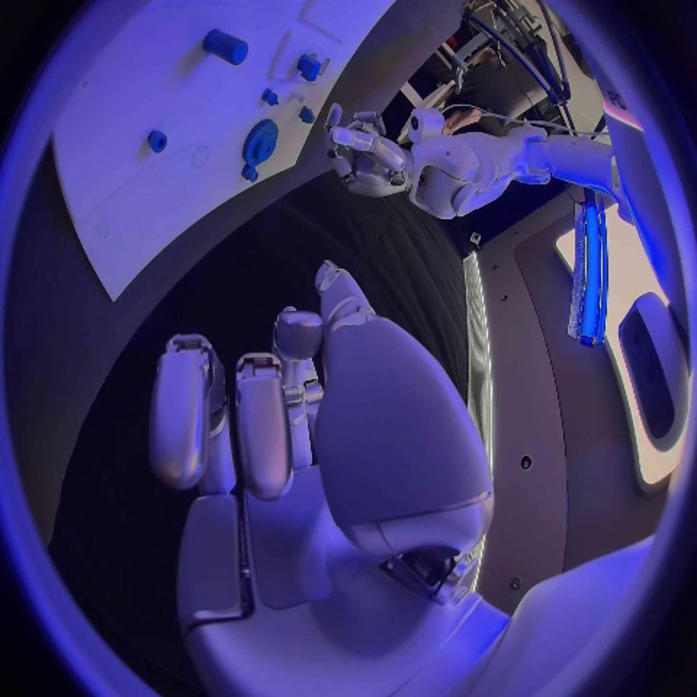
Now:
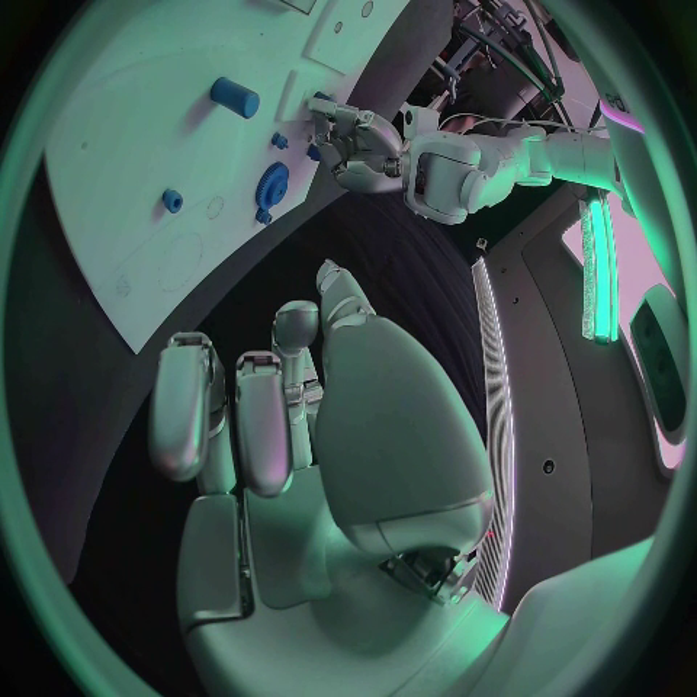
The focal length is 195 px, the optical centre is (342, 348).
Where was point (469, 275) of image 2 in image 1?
[460, 267]
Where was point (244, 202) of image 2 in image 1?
[230, 155]
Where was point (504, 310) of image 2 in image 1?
[492, 306]
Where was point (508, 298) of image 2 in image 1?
[497, 295]
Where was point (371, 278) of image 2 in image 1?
[360, 255]
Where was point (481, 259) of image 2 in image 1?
[473, 253]
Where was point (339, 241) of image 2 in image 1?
[330, 215]
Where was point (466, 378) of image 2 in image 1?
[450, 368]
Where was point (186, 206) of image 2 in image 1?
[171, 149]
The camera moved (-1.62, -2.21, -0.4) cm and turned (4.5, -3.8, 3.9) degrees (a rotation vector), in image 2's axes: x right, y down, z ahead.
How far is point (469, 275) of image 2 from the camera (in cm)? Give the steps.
Same point in image 1: (460, 267)
Lens distortion: too large to triangulate
Depth ~ 237.8 cm
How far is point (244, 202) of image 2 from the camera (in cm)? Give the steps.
Same point in image 1: (230, 155)
Lens distortion: too large to triangulate
Depth ~ 21.1 cm
